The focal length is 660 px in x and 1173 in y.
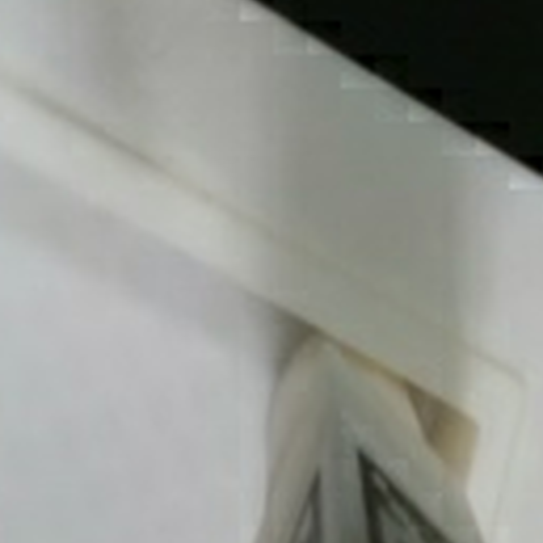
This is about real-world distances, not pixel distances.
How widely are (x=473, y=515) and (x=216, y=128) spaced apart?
0.06 metres

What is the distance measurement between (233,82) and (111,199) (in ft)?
0.08

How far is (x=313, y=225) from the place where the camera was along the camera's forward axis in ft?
0.38

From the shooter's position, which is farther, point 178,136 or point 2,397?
point 2,397

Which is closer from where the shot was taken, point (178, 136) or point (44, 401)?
point (178, 136)

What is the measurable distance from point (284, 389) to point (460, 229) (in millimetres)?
43

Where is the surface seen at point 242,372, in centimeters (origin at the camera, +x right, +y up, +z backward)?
(-0.6, -1.2, -14.7)

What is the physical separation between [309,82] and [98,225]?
0.176ft

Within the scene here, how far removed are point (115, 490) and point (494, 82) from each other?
9.6 cm

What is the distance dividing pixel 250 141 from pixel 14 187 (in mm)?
57

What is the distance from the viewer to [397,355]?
0.12m

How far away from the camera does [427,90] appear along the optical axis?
0.14 meters

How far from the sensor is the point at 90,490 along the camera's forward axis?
0.494ft

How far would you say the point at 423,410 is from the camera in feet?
0.41

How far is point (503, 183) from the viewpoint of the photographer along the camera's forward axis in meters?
0.11

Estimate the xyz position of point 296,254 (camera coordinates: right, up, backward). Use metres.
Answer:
(0.004, 0.002, -0.116)

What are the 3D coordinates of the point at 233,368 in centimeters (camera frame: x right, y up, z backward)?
(-0.8, -1.2, -14.6)

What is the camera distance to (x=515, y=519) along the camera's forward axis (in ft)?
0.39

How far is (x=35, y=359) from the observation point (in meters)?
0.15

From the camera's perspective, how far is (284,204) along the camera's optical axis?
11.5 cm

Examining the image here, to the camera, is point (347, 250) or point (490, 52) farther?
point (490, 52)
